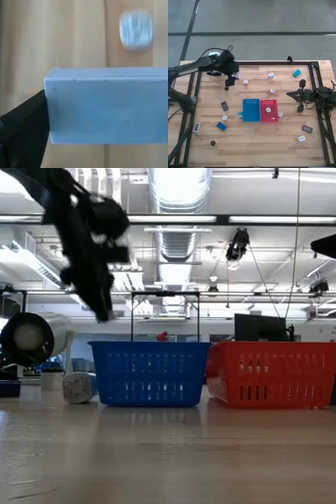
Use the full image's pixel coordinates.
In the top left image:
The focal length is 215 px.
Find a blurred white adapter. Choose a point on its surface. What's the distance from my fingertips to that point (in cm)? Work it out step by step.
Where the fingertips would meet: at (114, 98), depth ~ 11.0 cm
Blurred white adapter: at (135, 29), depth ~ 20.2 cm
Forward = object depth - fingertip depth = 20.2 - 11.0 = 9.2 cm
Right of the fingertips ~ 2.9 cm
Down from the fingertips ~ -4.9 cm
Straight-line distance = sqrt(forward**2 + right**2 + down**2) = sqrt(9.2**2 + 2.9**2 + (-4.9)**2) = 10.8 cm
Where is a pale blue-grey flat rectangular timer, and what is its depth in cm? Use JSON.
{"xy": [116, 106], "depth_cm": 9.3}
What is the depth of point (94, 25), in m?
0.246
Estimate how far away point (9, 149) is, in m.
0.060
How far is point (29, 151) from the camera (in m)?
0.074
